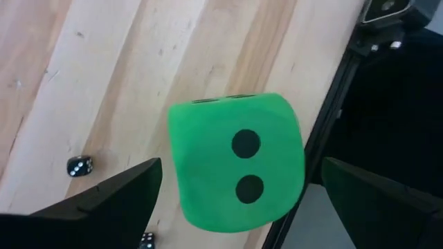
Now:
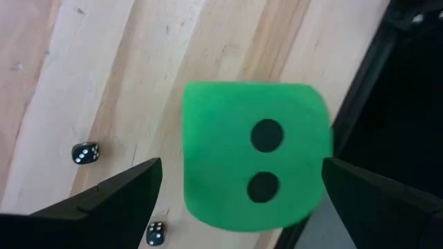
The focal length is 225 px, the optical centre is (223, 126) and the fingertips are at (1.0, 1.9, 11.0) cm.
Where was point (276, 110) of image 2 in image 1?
[252, 121]
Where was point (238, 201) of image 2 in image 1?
[229, 203]
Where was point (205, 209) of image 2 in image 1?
[199, 212]
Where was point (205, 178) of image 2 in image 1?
[199, 183]
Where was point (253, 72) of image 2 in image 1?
[238, 89]
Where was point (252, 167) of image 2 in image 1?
[237, 171]
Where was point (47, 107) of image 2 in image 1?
[43, 122]
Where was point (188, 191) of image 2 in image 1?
[183, 197]
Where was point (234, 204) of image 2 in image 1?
[226, 205]
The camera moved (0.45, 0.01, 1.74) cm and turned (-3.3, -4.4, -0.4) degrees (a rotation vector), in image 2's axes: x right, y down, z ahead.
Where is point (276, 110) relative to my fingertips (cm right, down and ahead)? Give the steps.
Match in image 1: (252, 121)
Lens distortion: small
Corrected for the turn = (252, 121) rotated by (3.3, 4.4, 0.4) degrees = (270, 108)
Parallax in x = 270 - 276 = -6 px, too small to triangulate
Depth: about 10.9 cm
Right of the camera = (x - centre x) * depth / focal length = (276 - 223) * 10.9 / 225 = 2.6 cm
Down from the camera = (y - centre y) * depth / focal length = (110 - 126) * 10.9 / 225 = -0.8 cm
Offset = (right, down, depth) - fingertips = (2.6, -0.8, 10.9) - (1.0, 1.9, 11.0) = (1.6, -2.7, -0.1) cm
Between the fingers? no
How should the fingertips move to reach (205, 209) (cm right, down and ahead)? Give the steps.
Match in image 1: (199, 212)
Lens distortion: small
Corrected for the turn = (199, 212) rotated by (3.3, 4.4, 0.4) degrees = (216, 197)
Parallax in y = 197 - 209 = -12 px
Pixels from centre = 197 - 126 = 71 px
Depth = (focal length * move down - pixels from centre * move ahead) / parallax = (225 * 0.01 - 71 * 1.74) / (-12) = (2.25 - 123.54) / (-12) = -121.29 / (-12) = 10.1 cm
Right of the camera = (x - centre x) * depth / focal length = (205 - 223) * 10.1 / 225 = -0.8 cm
Down from the camera = (y - centre y) * depth / focal length = (209 - 126) * 10.1 / 225 = 3.7 cm
Offset = (right, down, depth) - fingertips = (-0.8, 3.7, 10.1) - (1.0, 1.9, 11.0) = (-1.8, 1.8, -0.9) cm
Between the fingers? maybe
